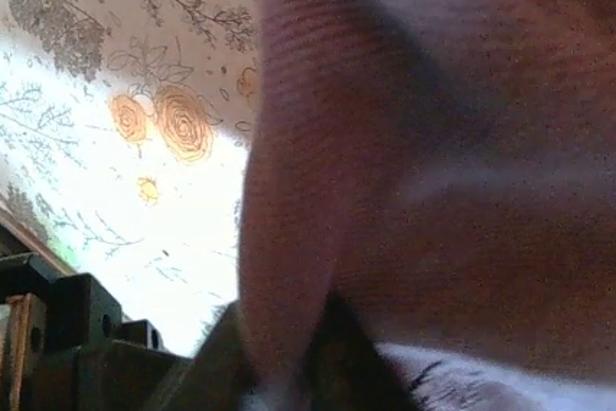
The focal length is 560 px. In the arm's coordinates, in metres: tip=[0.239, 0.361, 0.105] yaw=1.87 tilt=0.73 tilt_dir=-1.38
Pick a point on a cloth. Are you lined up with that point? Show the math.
Cloth: pixel (491, 156)
Spot straight below the gripper: (386, 240)
Offset right in the image ~ 0.014 m
Offset up in the image ~ 0.018 m
Image right, in the arm's axes = (cos(yaw), sin(yaw)) = (cos(1.87), sin(1.87)) = (-0.295, 0.956)
Image up, in the arm's axes = (-sin(yaw), cos(yaw)) = (-0.956, -0.295)
Move = offset right * image right + offset up * image up = 0.014 * (-0.295, 0.956) + 0.018 * (-0.956, -0.295) = (-0.021, 0.008) m
Goal = tip + move = (0.239, 0.361) + (-0.021, 0.008) = (0.218, 0.369) m
Length of the move = sqrt((-0.021)**2 + 0.008**2) = 0.022 m
Lined up (within 0.02 m)? 0.022 >= 0.02, so no
